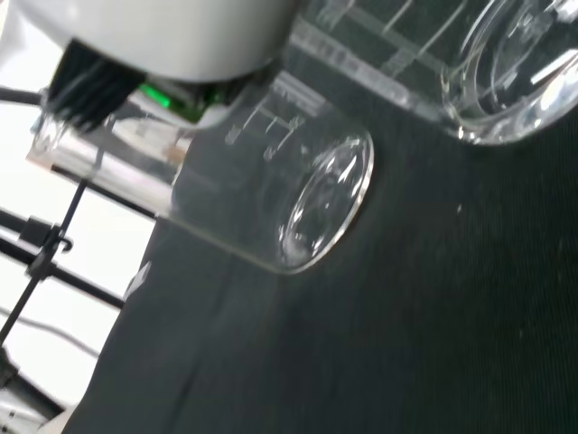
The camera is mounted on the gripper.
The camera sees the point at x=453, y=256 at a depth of 13.1 cm.
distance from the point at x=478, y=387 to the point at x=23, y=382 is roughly 56.7 cm
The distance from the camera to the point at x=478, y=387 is 10.7 cm.
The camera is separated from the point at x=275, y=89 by 20.6 cm.
